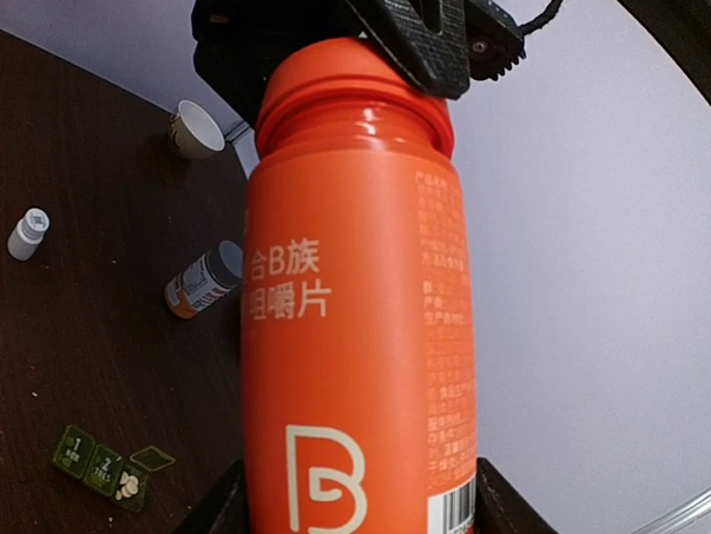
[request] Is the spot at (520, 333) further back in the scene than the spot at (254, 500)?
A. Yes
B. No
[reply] A. Yes
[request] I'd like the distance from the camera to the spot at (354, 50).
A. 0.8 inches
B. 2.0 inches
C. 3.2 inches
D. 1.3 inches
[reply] C. 3.2 inches
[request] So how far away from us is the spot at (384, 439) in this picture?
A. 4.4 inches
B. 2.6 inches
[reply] B. 2.6 inches
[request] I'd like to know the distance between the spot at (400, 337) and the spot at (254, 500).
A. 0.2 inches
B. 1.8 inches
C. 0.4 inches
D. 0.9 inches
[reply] B. 1.8 inches
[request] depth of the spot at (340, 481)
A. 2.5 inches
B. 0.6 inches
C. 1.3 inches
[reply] A. 2.5 inches
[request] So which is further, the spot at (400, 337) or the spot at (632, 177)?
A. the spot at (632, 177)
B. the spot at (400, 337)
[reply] A. the spot at (632, 177)
